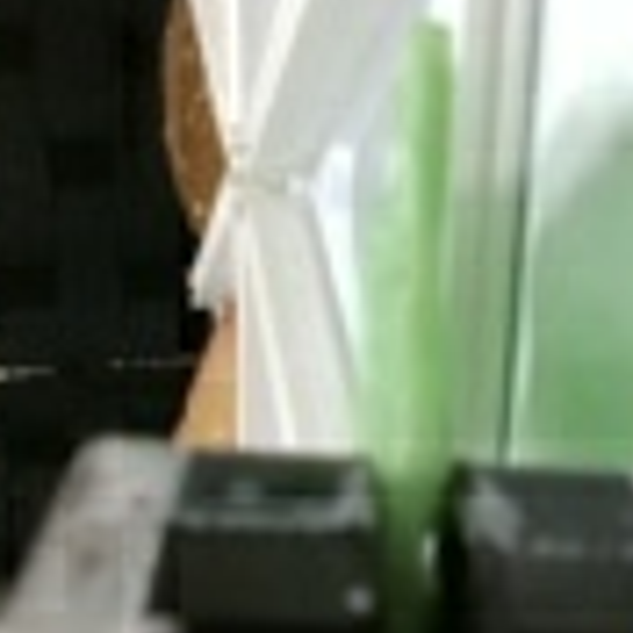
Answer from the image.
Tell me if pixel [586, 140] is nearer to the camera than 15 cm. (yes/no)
yes
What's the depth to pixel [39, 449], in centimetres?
68.8
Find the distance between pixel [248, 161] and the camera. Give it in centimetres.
18.4
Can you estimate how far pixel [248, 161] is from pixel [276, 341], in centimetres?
3.7
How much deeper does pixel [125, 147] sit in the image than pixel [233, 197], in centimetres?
42.8
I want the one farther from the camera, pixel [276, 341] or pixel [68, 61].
pixel [68, 61]
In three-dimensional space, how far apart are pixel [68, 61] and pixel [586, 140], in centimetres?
54.8
